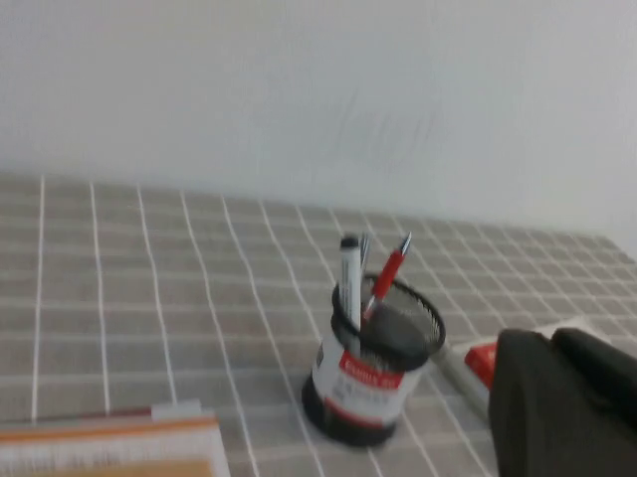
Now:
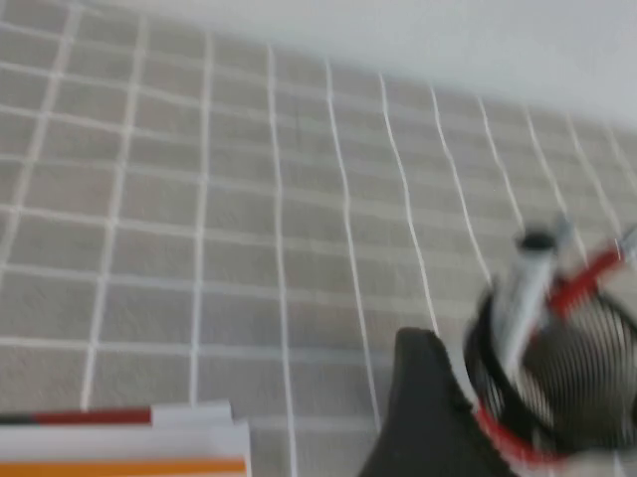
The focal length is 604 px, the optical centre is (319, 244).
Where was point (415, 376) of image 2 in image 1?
on the gripper
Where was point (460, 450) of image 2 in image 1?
on the gripper
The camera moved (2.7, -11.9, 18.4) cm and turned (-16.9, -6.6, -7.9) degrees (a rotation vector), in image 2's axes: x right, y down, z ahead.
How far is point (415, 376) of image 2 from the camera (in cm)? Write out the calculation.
Match in image 1: it moves with the camera, so can't triangulate
Estimated depth ≈ 9.3 cm
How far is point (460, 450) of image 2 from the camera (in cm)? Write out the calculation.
Match in image 1: it moves with the camera, so can't triangulate
Estimated depth ≈ 7.4 cm
